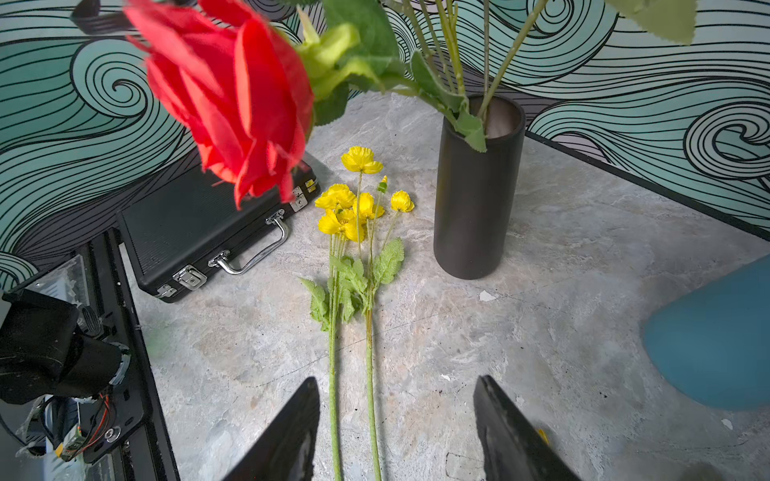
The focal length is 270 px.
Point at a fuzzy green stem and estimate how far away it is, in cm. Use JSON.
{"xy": [485, 106], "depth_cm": 25.8}
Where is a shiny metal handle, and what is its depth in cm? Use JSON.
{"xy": [217, 261], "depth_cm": 42.6}
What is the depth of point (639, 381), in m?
0.300
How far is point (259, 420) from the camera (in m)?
0.324
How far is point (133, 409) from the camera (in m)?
0.338
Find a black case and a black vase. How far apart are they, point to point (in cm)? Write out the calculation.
Black case: at (185, 223), depth ≈ 43.3 cm
Black vase: at (477, 177), depth ≈ 25.7 cm
Offset in the image plane ≈ 41.4 cm
Depth offset = 43.3 - 25.7 = 17.6 cm
Distance = √(offset in the image plane² + depth offset²) = √(41.4² + 17.6²) = 45.0 cm
